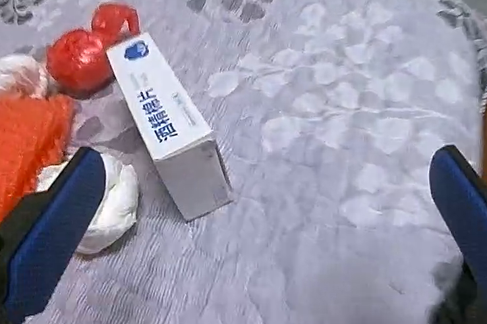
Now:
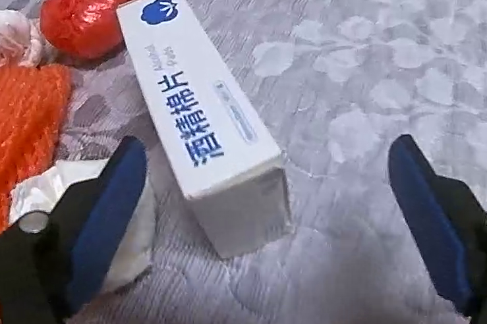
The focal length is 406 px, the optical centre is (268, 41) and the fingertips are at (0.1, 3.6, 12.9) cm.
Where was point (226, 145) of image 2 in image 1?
[179, 129]
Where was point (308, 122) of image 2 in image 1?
[247, 126]
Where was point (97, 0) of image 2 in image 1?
[90, 46]
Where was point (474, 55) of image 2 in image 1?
[379, 70]
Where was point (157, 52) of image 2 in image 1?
[135, 77]
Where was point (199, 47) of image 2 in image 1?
[163, 73]
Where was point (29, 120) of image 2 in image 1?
[44, 135]
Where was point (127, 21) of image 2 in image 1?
[114, 59]
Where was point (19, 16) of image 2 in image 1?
[30, 59]
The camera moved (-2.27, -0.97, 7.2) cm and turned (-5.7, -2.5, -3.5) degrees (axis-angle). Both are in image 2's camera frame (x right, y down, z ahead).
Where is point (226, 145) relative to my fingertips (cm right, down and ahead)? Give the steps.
Same point in image 1: (179, 129)
Lens distortion: small
With the camera's turn undone = (179, 129) rotated by (5.7, 2.5, 3.5) degrees = (195, 82)
Parallax in y = 82 - 145 = -63 px
Pixels from centre = 82 - 41 = 41 px
Depth = (focal length × move down - pixels from centre × move ahead) / parallax = (406 × (-0.97) - 41 × 7.2) / (-63) = (-393.82 - 295.2) / (-63) = -689.02 / (-63) = 10.9 cm
Right of the camera = (x - centre x) × depth / focal length = (226 - 268) × 10.9 / 406 = -1.1 cm
Down from the camera = (y - centre y) × depth / focal length = (145 - 41) × 10.9 / 406 = 2.8 cm
Offset = (right, down, depth) - fingertips = (-1.1, 2.8, 10.9) - (0.1, 3.6, 12.9) = (-1.2, -0.8, -2.0) cm
Is that point where the fingertips would close? maybe
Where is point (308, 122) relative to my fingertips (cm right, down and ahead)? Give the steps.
Same point in image 1: (247, 126)
Lens distortion: small
With the camera's turn undone = (247, 126) rotated by (5.7, 2.5, 3.5) degrees = (261, 84)
Parallax in x = 261 - 308 = -47 px
Pixels from centre = 261 - 268 = -7 px
Depth = (focal length × move right - pixels from centre × move ahead) / parallax = (406 × (-2.27) - (-7) × 7.2) / (-47) = (-921.62 - (-50.4)) / (-47) = -871.22 / (-47) = 18.5 cm
Right of the camera = (x - centre x) × depth / focal length = (308 - 268) × 18.5 / 406 = 1.8 cm
Down from the camera = (y - centre y) × depth / focal length = (122 - 41) × 18.5 / 406 = 3.7 cm
Offset = (right, down, depth) - fingertips = (1.8, 3.7, 18.5) - (0.1, 3.6, 12.9) = (1.7, 0.1, 5.6) cm
Is that point where the fingertips would close? no
